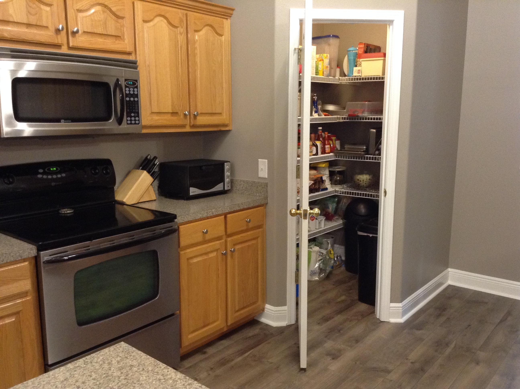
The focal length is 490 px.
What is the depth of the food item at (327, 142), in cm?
441.0
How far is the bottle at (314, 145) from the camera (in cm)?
421.9
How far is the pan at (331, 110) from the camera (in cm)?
451.7
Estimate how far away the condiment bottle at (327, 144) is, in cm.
441.0
